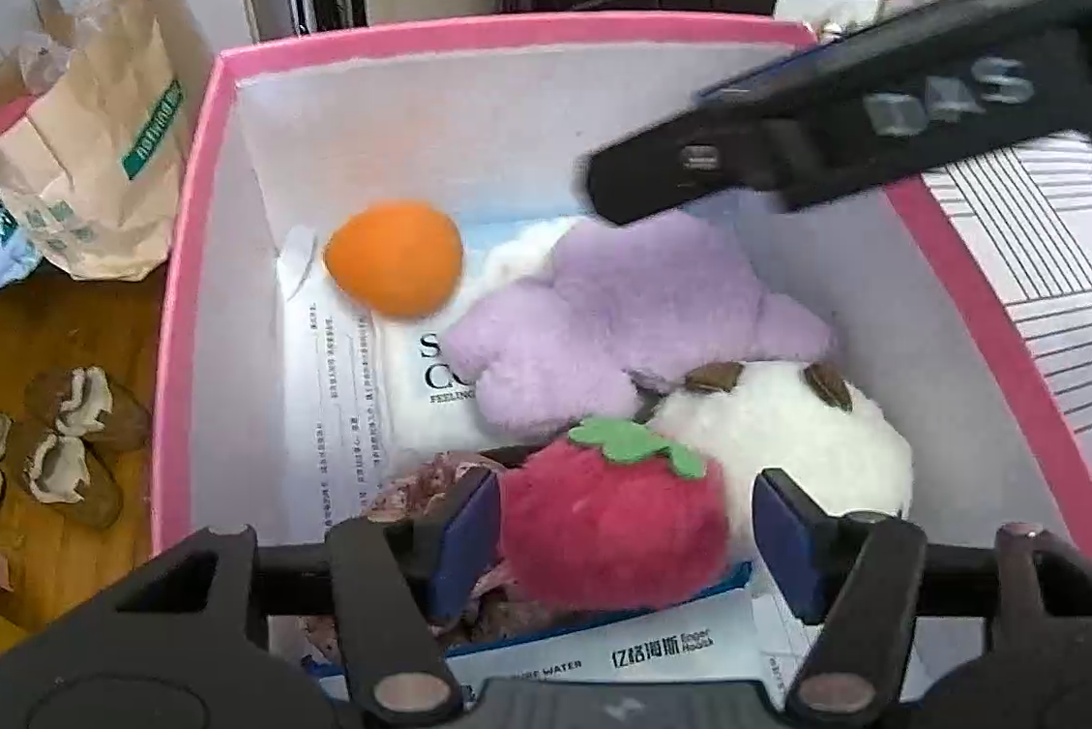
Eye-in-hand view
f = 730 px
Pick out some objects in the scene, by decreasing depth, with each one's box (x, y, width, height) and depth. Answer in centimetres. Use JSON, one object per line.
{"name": "orange makeup sponge", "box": [324, 200, 139, 120], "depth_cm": 22.9}
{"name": "purple plush toy", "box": [442, 211, 391, 225], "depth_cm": 22.4}
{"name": "white plush toy", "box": [648, 362, 265, 194], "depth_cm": 18.7}
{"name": "red plush strawberry", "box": [500, 418, 228, 193], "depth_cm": 15.8}

